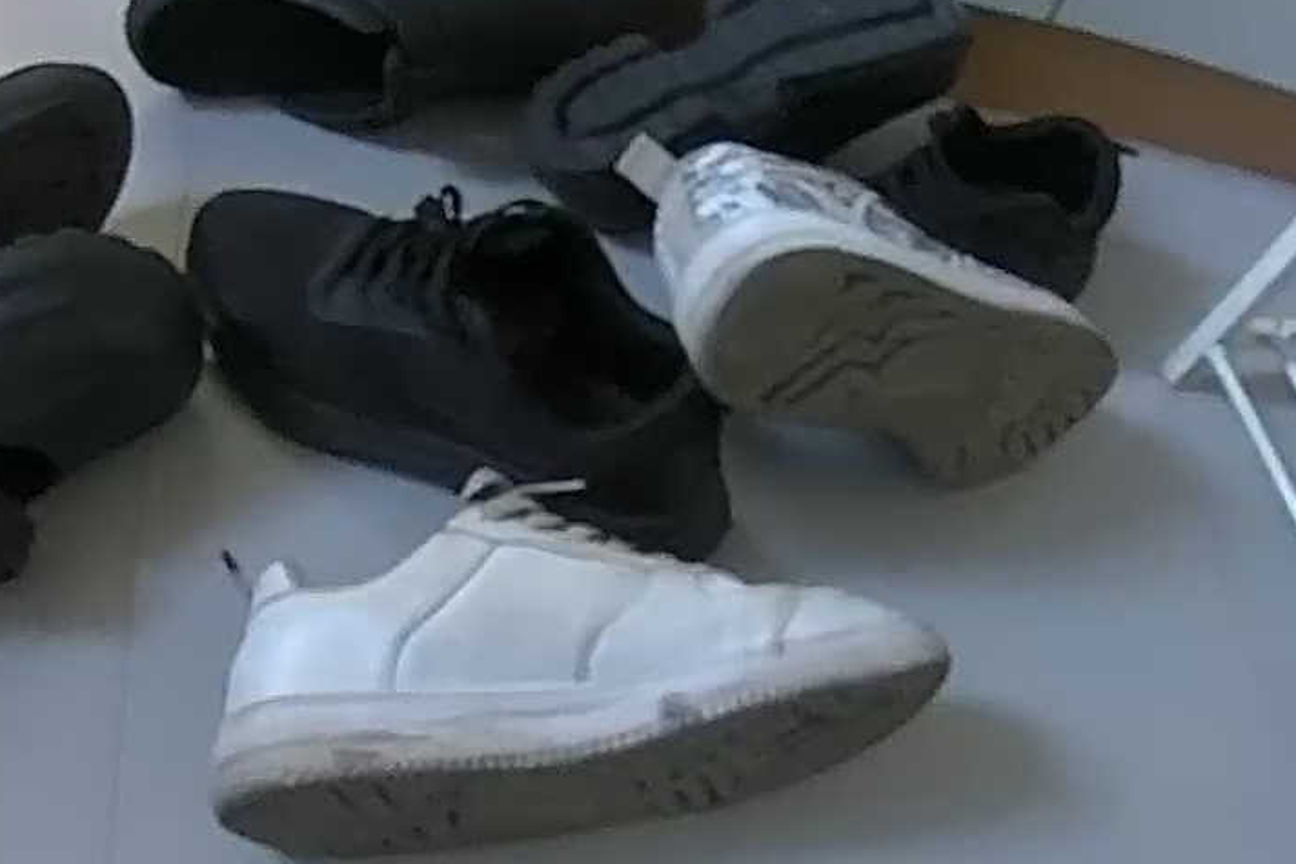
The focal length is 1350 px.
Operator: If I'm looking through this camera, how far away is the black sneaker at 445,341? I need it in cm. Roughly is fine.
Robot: 55
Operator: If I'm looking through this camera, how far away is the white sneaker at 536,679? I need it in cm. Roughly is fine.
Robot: 50
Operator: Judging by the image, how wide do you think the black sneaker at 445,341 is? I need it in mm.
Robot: 129
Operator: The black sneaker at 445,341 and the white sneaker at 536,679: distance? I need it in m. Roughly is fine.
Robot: 0.15
